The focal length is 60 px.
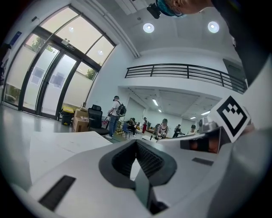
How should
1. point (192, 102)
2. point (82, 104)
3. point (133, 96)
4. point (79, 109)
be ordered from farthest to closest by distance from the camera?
point (133, 96)
point (192, 102)
point (82, 104)
point (79, 109)

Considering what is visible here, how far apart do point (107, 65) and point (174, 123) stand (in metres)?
6.560

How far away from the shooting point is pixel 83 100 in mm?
2265

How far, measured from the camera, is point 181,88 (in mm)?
1857

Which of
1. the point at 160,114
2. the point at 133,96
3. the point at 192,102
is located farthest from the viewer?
the point at 160,114

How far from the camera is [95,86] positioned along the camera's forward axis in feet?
7.747

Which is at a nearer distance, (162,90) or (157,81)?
(157,81)

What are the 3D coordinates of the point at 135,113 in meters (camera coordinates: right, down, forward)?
(-0.032, 0.458, 5.407)

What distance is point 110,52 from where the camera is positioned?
8.577 feet

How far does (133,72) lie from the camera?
3235 mm

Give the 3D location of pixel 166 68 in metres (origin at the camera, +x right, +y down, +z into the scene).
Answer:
(1.370, -1.768, 2.353)

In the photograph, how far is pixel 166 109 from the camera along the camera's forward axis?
5.275m

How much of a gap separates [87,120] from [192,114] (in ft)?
21.851

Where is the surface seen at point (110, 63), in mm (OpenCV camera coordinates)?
(-1215, -2181, 2629)

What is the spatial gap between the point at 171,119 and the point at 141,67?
5017 mm

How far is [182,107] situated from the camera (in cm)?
379.9

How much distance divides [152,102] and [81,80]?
4.844 meters

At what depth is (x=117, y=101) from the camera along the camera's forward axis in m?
2.331

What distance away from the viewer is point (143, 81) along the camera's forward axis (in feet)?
8.617

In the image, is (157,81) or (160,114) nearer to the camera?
(157,81)

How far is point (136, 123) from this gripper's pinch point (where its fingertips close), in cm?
573.8

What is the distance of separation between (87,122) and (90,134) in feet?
4.750

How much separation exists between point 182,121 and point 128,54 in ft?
22.916

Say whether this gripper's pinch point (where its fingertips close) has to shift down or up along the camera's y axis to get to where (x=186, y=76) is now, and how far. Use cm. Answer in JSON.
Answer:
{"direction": "up", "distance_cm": 132.7}

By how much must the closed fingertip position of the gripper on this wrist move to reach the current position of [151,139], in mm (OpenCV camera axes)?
(586, 1053, 2012)

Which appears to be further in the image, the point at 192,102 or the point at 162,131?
the point at 192,102

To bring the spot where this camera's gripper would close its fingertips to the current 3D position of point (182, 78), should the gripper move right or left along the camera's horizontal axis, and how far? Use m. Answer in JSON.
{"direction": "right", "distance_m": 1.661}
